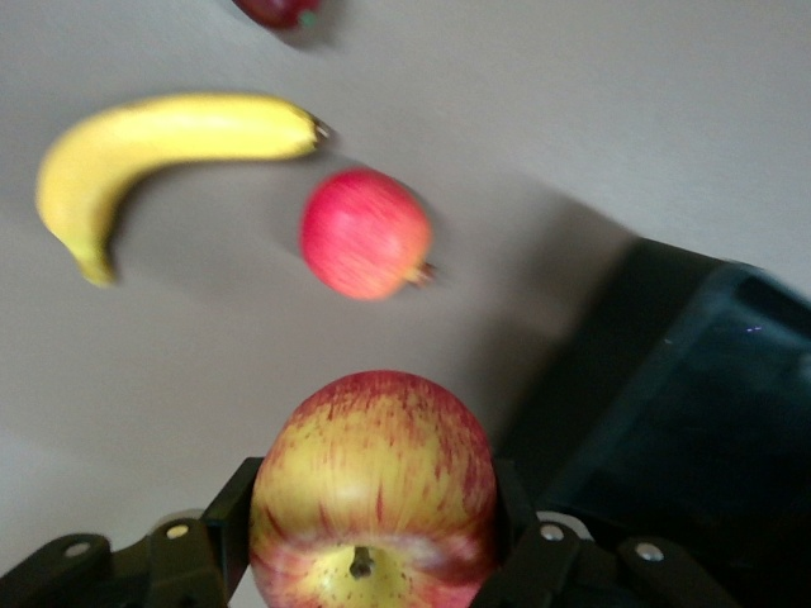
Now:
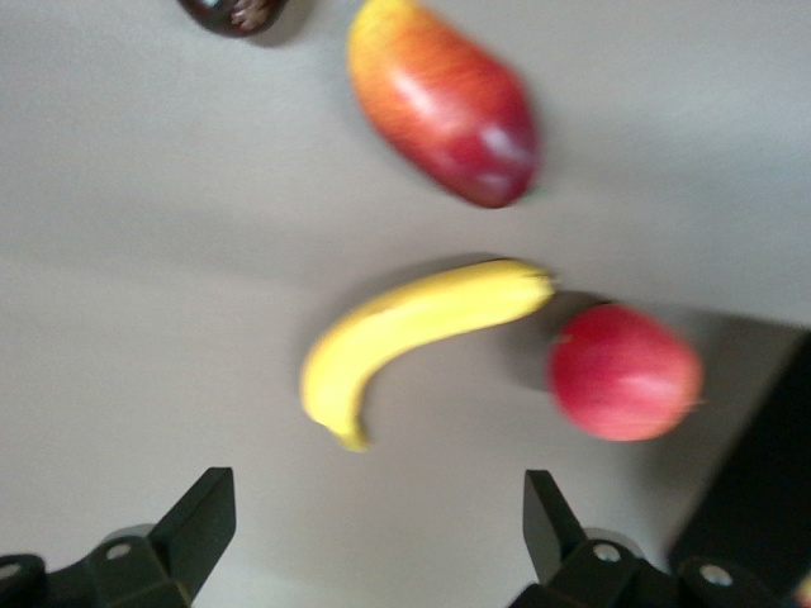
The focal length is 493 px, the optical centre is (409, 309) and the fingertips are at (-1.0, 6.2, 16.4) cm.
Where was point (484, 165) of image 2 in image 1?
out of view
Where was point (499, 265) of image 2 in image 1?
[271, 98]
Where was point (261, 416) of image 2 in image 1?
out of view
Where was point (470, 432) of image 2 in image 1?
[222, 287]
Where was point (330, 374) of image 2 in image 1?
[71, 175]
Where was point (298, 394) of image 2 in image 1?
[35, 195]
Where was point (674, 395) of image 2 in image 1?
[400, 250]
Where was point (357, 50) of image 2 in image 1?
out of view
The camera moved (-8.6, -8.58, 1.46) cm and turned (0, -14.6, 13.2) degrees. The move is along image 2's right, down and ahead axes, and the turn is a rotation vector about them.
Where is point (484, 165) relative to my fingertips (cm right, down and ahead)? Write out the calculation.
In image 1: out of view, so can't triangulate
Estimated depth: about 24.0 cm
Right of the camera = (x - centre x) * depth / focal length = (484 - 409) * 24.0 / 493 = 3.7 cm
Down from the camera = (y - centre y) * depth / focal length = (165 - 309) * 24.0 / 493 = -7.0 cm
From the fingertips = (right, down, depth) - fingertips = (3.7, -7.0, 24.0) - (-1.0, 6.2, 16.4) = (4.7, -13.2, 7.6) cm
Between the fingers? no
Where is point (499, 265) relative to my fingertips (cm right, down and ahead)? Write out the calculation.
In image 1: (271, 98)
Lens distortion: small
With the camera's turn undone = (271, 98) rotated by (0, 14.6, -13.2) degrees = (357, 129)
Disparity in x = 357 - 499 = -142 px
Pixels from centre = 357 - 409 = -52 px
Depth = (focal length * move right - pixels from centre * move ahead) / disparity = (493 * (-8.6) - (-52) * 1.46) / (-142) = (-4239.8 - (-75.92)) / (-142) = -4163.88 / (-142) = 29.3 cm
Right of the camera = (x - centre x) * depth / focal length = (499 - 409) * 29.3 / 493 = 5.3 cm
Down from the camera = (y - centre y) * depth / focal length = (265 - 309) * 29.3 / 493 = -2.6 cm
From the fingertips = (right, down, depth) - fingertips = (5.3, -2.6, 29.3) - (-1.0, 6.2, 16.4) = (6.3, -8.8, 12.9) cm
Between the fingers? no
